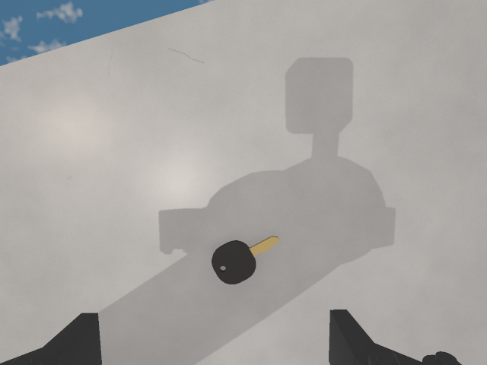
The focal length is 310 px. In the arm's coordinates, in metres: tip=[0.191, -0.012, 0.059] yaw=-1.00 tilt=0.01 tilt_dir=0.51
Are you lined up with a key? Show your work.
Key: at (239, 259)
Spot straight below the gripper: (226, 251)
Error right in the picture ≈ 0.008 m
Error up in the picture ≈ -0.005 m
Picture right, in the arm's axes = (cos(yaw), sin(yaw)) = (cos(-1.00), sin(-1.00)) = (0.540, -0.841)
Picture up, in the arm's axes = (-sin(yaw), cos(yaw)) = (0.841, 0.540)
Move = error right × picture right + error up × picture up = 0.008 × (0.540, -0.841) + (-0.005) × (0.841, 0.540) = (0.000, -0.009) m
Target = tip + move = (0.191, -0.012) + (0.000, -0.009) = (0.191, -0.021) m
Length of the move = √(0.000² + (-0.009)²) = 0.009 m
Lined up (within 0.02 m)? 0.009 < 0.02, so yes
